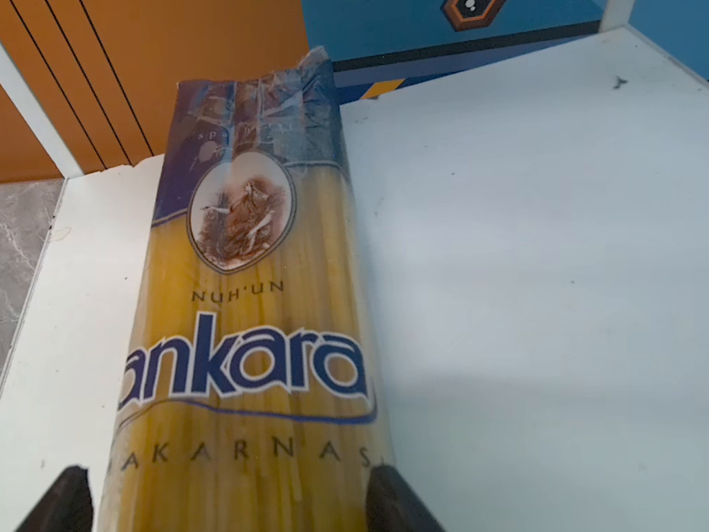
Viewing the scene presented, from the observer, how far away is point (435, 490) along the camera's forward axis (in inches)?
5.24

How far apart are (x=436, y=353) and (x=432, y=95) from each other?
0.127 metres

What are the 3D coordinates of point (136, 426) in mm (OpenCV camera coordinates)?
(-56, 39, 113)

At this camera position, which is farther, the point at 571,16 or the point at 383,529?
the point at 571,16

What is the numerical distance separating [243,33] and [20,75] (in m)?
0.254

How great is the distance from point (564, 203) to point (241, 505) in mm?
146

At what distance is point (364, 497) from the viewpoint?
0.109 meters

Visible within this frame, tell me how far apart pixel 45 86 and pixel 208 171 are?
0.418 metres

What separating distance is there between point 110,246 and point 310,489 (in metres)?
0.145

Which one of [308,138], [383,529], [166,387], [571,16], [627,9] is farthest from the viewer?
[571,16]

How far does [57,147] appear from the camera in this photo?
0.216m

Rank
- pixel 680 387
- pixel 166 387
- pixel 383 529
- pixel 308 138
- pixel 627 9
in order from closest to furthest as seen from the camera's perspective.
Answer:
pixel 383 529 < pixel 166 387 < pixel 680 387 < pixel 308 138 < pixel 627 9

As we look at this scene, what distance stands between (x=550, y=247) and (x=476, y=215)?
0.082 feet

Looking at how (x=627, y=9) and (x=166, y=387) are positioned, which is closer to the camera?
(x=166, y=387)

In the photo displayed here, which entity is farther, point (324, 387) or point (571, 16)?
point (571, 16)

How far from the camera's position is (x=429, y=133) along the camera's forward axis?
21.6 centimetres

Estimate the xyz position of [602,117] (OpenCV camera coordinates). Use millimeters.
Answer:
(94, -56, 212)

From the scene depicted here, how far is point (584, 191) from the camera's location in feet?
0.621

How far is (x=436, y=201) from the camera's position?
193mm

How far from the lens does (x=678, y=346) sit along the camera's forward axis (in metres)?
0.154

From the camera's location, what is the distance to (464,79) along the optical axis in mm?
236

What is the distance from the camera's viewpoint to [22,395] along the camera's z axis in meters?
0.154

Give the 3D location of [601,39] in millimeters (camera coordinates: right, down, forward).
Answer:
(109, -98, 242)
